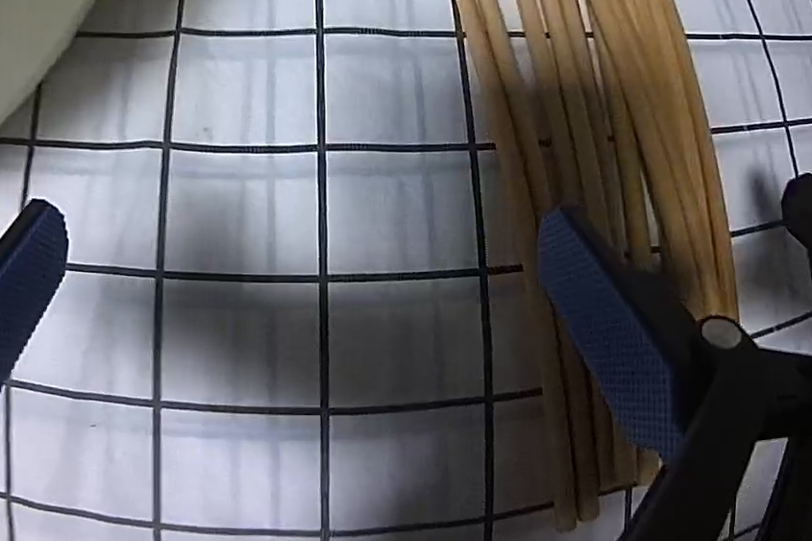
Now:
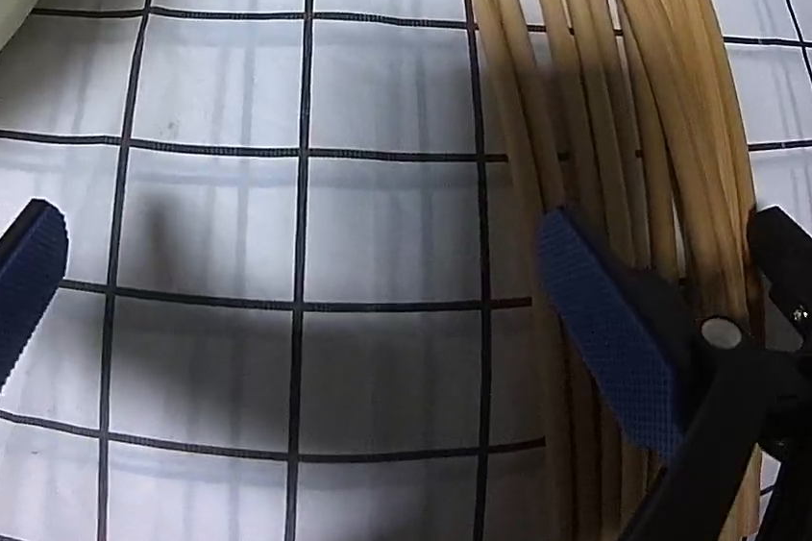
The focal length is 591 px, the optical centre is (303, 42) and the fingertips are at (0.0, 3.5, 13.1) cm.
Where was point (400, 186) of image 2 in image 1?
[405, 173]
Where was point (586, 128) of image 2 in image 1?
[563, 119]
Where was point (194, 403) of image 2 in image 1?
[235, 369]
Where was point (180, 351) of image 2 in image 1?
[221, 325]
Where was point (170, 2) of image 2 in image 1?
[198, 23]
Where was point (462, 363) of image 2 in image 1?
[466, 323]
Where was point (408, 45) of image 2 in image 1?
[407, 53]
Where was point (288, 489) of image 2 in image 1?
[321, 442]
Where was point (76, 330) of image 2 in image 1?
[129, 311]
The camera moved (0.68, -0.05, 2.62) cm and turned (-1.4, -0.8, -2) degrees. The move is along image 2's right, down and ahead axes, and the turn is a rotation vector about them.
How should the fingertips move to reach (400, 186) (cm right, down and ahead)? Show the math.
Match in image 1: (405, 173)
Lens distortion: small
Corrected for the turn = (405, 173) rotated by (1.4, 0.8, 2) degrees = (409, 162)
Parallax in y = 162 - 186 = -24 px
Pixels from centre = 162 - 42 = 120 px
Depth = (focal length * move down - pixels from centre * move ahead) / parallax = (591 * (-0.05) - 120 * 2.62) / (-24) = (-29.55 - 314.4) / (-24) = -343.95 / (-24) = 14.3 cm
Right of the camera = (x - centre x) * depth / focal length = (400 - 303) * 14.3 / 591 = 2.3 cm
Down from the camera = (y - centre y) * depth / focal length = (186 - 42) * 14.3 / 591 = 3.5 cm
Offset = (right, down, depth) - fingertips = (2.3, 3.5, 14.3) - (0.0, 3.5, 13.1) = (2.3, 0.0, 1.2) cm
Between the fingers? maybe
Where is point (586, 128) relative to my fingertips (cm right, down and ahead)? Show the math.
Match in image 1: (563, 119)
Lens distortion: too large to triangulate
Depth: about 15.0 cm
Right of the camera: about 7.9 cm
Down from the camera: about 2.4 cm
Offset = (right, down, depth) - fingertips = (7.9, 2.4, 15.0) - (0.0, 3.5, 13.1) = (7.9, -1.1, 1.9) cm
Between the fingers? no
